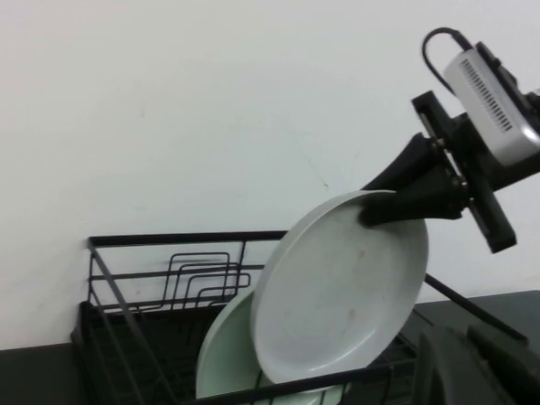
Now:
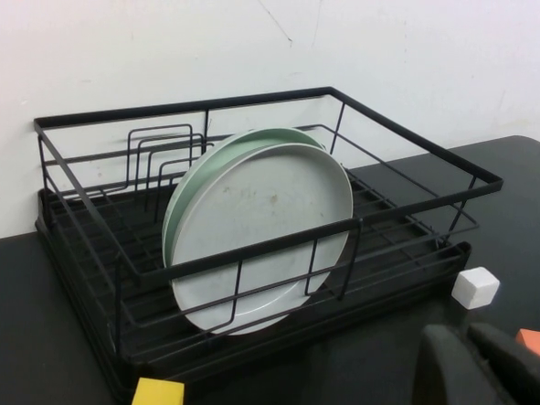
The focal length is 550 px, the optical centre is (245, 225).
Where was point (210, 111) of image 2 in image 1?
[247, 242]
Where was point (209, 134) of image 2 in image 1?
[244, 263]
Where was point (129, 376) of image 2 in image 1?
out of view
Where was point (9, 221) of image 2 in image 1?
[47, 330]
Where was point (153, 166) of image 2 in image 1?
[191, 288]
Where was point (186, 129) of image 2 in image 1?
[224, 257]
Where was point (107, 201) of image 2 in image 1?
[142, 318]
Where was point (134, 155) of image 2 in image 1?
[174, 277]
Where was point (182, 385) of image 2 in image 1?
out of view
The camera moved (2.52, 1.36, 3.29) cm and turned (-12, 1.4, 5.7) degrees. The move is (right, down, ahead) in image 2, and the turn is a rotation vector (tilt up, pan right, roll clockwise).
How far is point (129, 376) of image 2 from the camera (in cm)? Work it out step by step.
Same point in image 1: out of view, so can't triangulate
Depth: about 45.8 cm
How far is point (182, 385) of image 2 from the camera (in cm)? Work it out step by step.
Same point in image 1: out of view, so can't triangulate
Depth: about 44.7 cm
